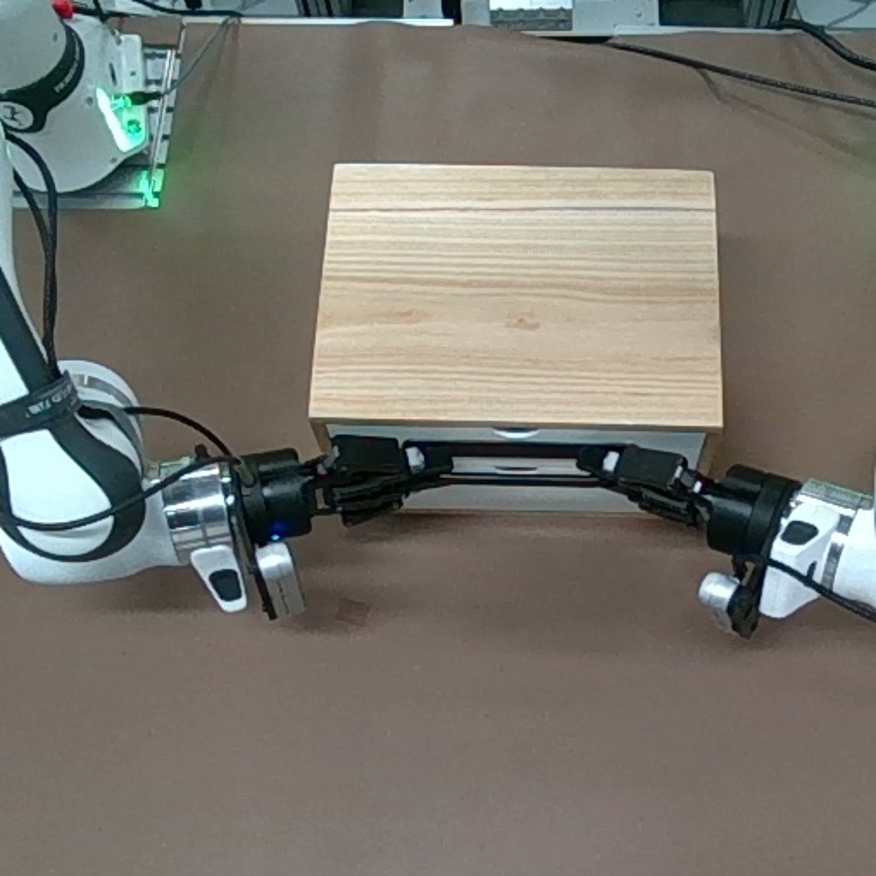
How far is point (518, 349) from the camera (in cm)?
96.1
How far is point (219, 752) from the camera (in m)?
1.065
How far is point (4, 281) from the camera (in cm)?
70.5
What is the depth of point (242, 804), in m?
1.050
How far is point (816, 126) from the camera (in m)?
1.299
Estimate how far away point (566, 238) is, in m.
0.994
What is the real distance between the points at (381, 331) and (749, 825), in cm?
55.7
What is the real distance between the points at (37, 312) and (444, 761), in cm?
67.0
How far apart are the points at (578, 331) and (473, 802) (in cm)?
43.8
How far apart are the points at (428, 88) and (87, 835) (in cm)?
89.8
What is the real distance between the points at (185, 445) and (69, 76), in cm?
40.3
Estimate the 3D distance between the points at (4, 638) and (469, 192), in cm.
62.1
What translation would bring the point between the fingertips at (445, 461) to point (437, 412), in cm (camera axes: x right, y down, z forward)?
-0.5, -3.7, -3.3
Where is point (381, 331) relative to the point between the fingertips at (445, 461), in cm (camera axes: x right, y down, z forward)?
-5.4, -10.9, -1.3
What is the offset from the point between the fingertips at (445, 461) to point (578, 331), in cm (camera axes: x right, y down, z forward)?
11.5, -11.0, -1.2
